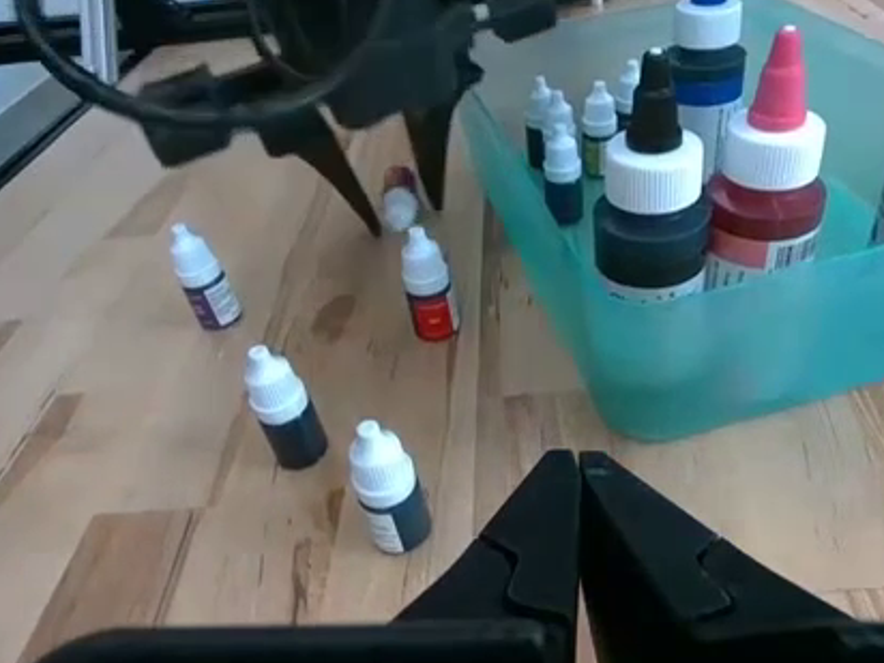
To fit around the white cap at 382,464, the fingers should spread 18 millimetres.
Going straight from the red-filled bottle at 769,194 to the white cap at 382,464 covers 132 millimetres.
The depth of the teal bin is 208 millimetres.
